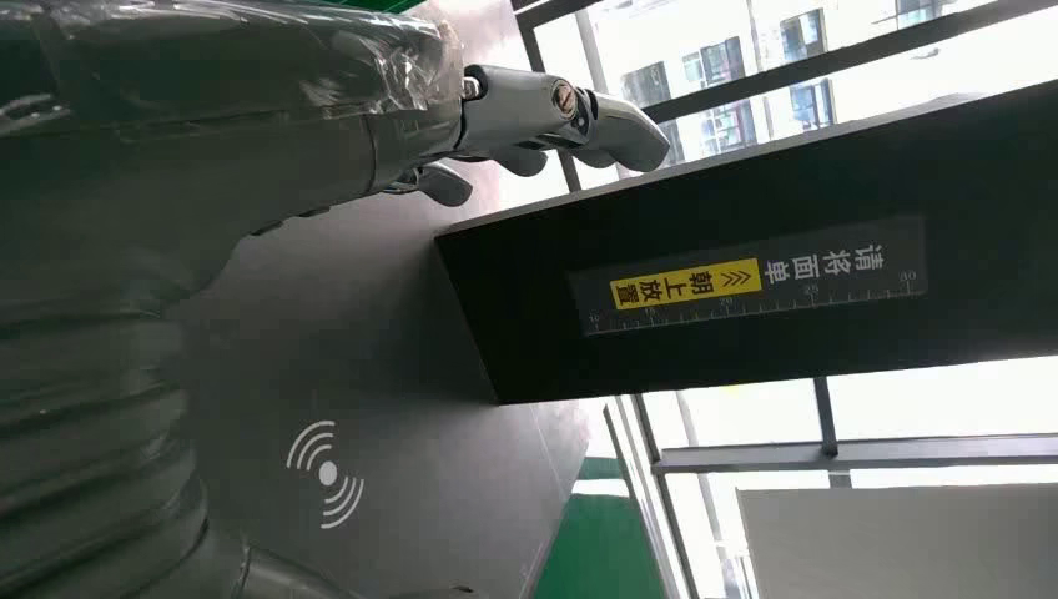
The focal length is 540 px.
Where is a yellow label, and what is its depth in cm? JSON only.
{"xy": [718, 280], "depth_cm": 32.6}
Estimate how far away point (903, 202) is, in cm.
27.6
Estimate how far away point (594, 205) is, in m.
0.337
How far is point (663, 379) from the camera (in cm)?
36.4
